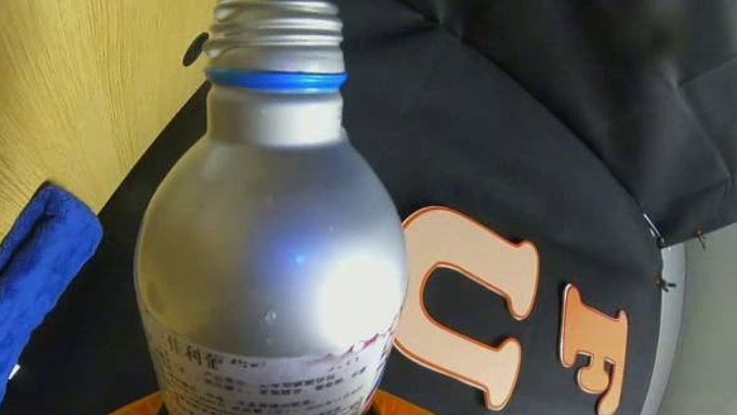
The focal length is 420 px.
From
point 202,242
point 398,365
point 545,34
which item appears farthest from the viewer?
point 545,34

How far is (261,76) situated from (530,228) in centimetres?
68.1

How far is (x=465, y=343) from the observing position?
1.758 feet

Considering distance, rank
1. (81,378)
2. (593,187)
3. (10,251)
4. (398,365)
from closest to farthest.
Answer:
(10,251) < (81,378) < (398,365) < (593,187)

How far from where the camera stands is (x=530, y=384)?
1.932 ft

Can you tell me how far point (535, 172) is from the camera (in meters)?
0.696

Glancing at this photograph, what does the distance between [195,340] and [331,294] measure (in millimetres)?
28

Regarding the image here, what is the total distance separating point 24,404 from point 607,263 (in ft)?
3.445

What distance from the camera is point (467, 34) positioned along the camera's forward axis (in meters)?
0.654

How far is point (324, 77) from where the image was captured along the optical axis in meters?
0.074

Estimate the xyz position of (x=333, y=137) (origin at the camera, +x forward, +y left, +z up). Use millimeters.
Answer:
(80, 7, 16)

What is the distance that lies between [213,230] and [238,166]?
0.048 feet

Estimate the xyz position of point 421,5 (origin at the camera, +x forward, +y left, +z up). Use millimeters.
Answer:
(618, -113, 385)

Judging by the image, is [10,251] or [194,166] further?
[10,251]

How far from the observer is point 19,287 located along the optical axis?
0.684 feet

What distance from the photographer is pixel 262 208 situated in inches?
2.71

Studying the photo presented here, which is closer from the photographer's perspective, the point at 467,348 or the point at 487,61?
the point at 467,348

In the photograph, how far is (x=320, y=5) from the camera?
0.070 metres

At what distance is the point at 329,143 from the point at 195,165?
1.06 inches

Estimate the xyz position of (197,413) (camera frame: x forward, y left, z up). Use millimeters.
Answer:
(79, 37, -56)

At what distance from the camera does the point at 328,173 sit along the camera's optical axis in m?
0.076

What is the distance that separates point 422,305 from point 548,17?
573 mm

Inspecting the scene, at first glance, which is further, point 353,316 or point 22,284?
point 22,284
